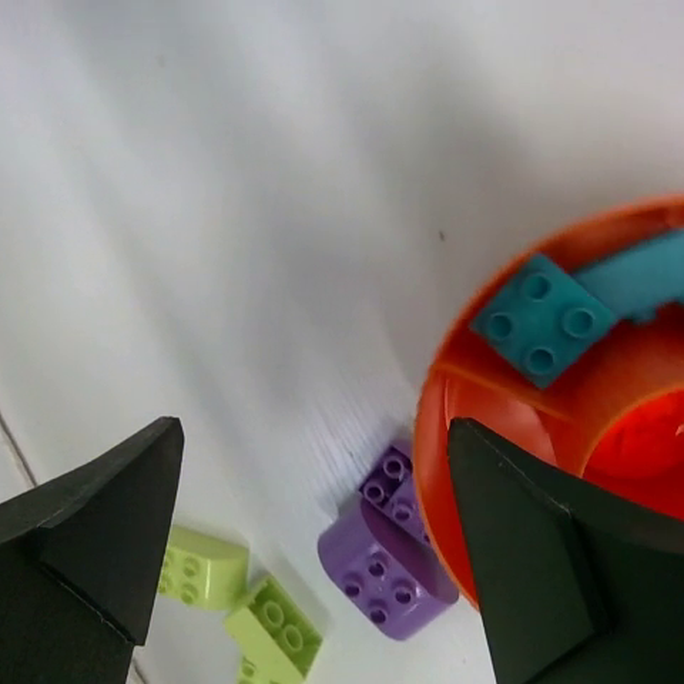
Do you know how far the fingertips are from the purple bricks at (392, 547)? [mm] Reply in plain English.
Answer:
Straight-line range from the fingertips to the purple bricks at (392, 547): 123 millimetres.
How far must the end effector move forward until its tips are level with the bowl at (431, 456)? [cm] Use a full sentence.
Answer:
The remaining forward travel before the fingers are even with the bowl at (431, 456) is 1.0 centimetres.
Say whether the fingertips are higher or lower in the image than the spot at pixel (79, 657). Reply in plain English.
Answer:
In the image, the fingertips appear higher than the spot at pixel (79, 657).
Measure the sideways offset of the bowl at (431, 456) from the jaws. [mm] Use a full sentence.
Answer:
Measured left/right from the fingertips, the bowl at (431, 456) sits 37 millimetres to the right.
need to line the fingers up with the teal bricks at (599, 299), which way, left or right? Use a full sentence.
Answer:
The teal bricks at (599, 299) lies to the gripper's right.
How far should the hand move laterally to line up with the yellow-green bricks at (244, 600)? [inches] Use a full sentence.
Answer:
To be in line with the yellow-green bricks at (244, 600), the fingertips should slide 1.5 inches to the left.
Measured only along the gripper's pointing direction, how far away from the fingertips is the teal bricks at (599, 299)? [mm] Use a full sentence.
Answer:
Moving straight along its axis, the tool tip reaches the level of the teal bricks at (599, 299) after 42 millimetres.
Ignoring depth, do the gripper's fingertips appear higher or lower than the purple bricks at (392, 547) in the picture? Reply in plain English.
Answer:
The gripper's fingertips are higher in the picture.
